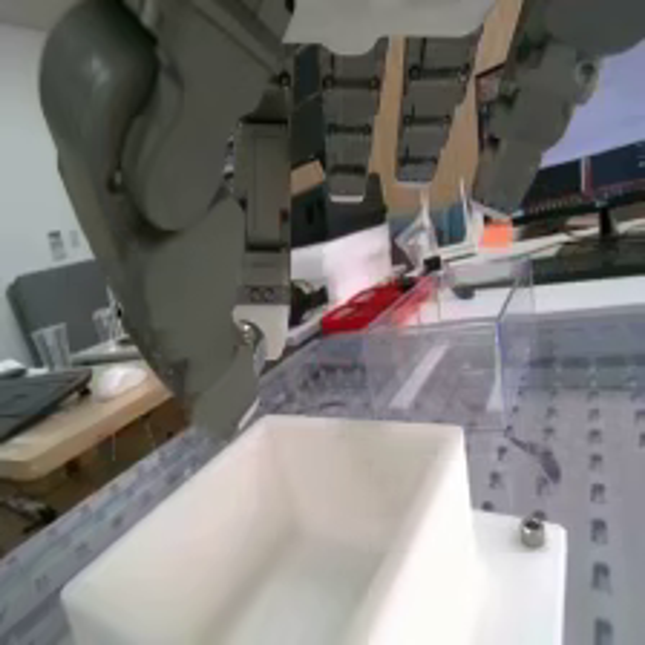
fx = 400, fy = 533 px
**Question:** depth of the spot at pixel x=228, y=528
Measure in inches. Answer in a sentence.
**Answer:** From the viewpoint of this photo, the spot at pixel x=228, y=528 is 7.0 inches away.

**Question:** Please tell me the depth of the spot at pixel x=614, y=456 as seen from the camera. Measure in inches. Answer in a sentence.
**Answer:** In camera coordinates, the spot at pixel x=614, y=456 has a depth of 8.6 inches.

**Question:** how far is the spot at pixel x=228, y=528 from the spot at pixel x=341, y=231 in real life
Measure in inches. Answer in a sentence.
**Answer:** Measured point to point, the spot at pixel x=341, y=231 and the spot at pixel x=228, y=528 are 44.9 inches apart.

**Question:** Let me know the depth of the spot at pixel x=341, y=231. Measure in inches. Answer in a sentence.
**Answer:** The spot at pixel x=341, y=231 sits 50.3 inches from the camera.

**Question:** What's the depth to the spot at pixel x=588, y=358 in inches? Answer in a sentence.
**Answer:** Looking through the camera, the spot at pixel x=588, y=358 is about 13.0 inches away.

